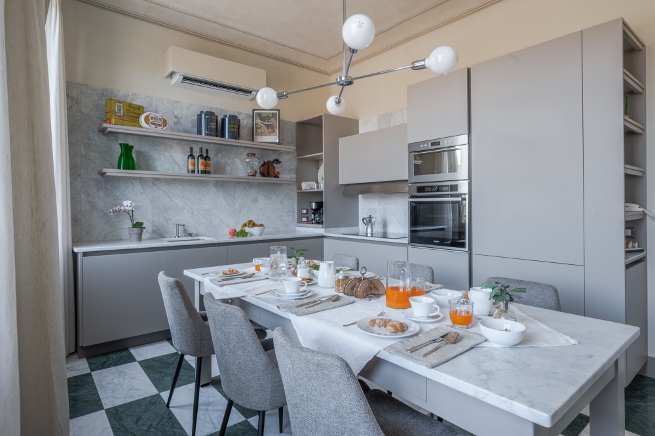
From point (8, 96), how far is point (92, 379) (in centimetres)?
239

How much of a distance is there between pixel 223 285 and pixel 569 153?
7.72 ft

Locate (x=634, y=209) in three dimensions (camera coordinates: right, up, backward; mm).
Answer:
(2015, 56, -2428)

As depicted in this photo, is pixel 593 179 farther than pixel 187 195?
No

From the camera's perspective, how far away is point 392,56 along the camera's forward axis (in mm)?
4410

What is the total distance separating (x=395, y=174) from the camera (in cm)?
383

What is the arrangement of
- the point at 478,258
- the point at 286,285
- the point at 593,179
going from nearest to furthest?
1. the point at 286,285
2. the point at 593,179
3. the point at 478,258

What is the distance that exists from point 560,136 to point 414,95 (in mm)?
1299

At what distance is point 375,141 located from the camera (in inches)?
159

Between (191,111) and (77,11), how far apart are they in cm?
126

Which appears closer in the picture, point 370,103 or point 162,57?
point 162,57

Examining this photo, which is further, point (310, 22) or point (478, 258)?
point (310, 22)

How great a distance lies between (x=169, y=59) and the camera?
3703mm

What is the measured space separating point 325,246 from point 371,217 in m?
0.69

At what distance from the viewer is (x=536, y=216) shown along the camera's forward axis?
2.60m

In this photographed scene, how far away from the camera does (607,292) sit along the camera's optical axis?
2.29 m

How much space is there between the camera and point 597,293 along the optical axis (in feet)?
7.66

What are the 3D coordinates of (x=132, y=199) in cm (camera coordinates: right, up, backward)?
(-193, 18, -365)

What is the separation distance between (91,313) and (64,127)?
4.83ft

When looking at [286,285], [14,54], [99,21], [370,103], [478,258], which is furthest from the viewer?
[370,103]

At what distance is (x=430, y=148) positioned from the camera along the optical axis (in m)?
3.26

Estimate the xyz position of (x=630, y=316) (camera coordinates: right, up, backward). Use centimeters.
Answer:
(191, -62, -233)

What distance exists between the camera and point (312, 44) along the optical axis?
4332mm
